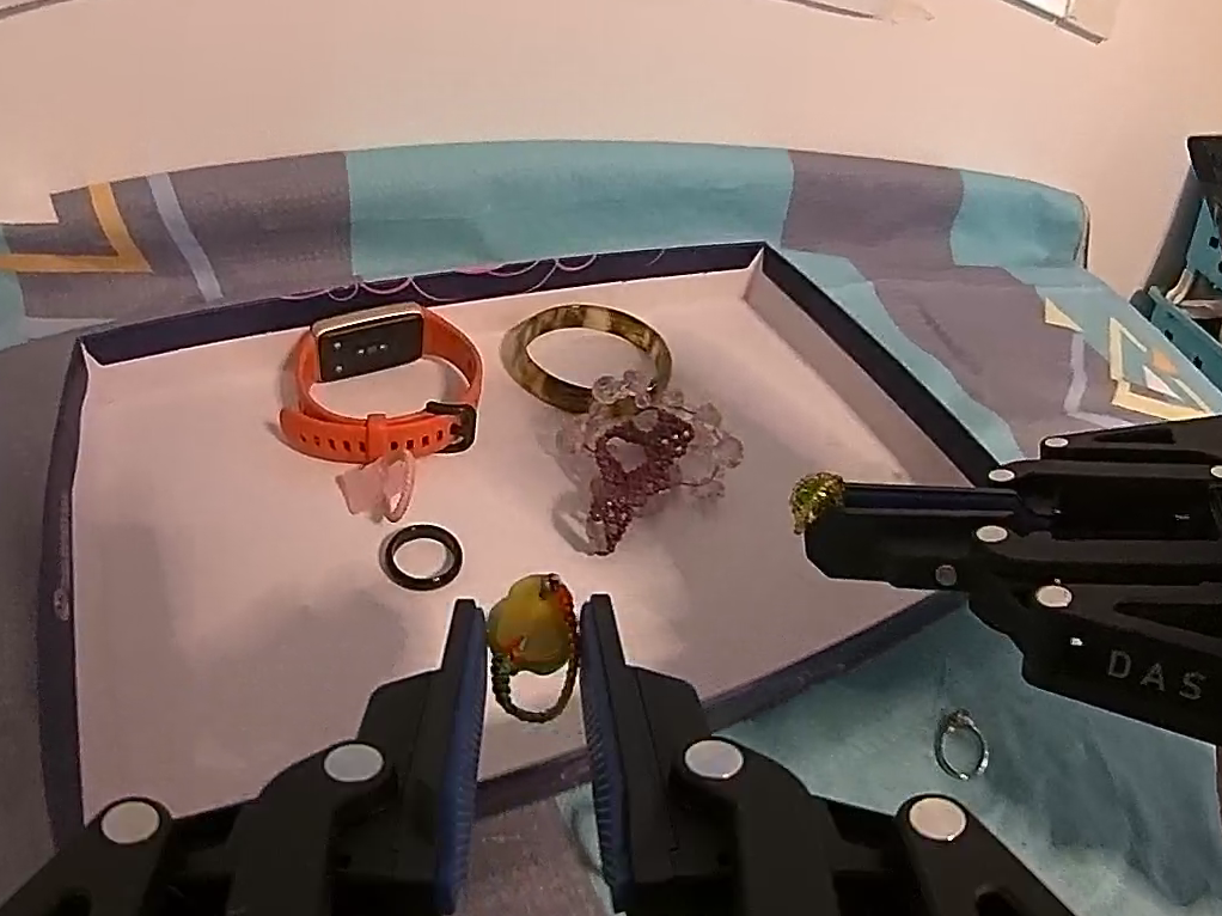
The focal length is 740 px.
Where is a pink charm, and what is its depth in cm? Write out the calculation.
Location: (377, 490)
Edges: (340, 486), (413, 486)
Apparent span = 413 − 340 = 73 px
Physical span ≈ 2.3 cm
Depth = focal length × physical span ÷ apparent span = 740 × 2.3 ÷ 73 = 23.3 cm
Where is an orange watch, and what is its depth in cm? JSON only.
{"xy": [397, 334], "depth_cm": 26.3}
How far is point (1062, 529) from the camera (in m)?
0.148
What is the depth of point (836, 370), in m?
0.293
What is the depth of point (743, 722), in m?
0.181
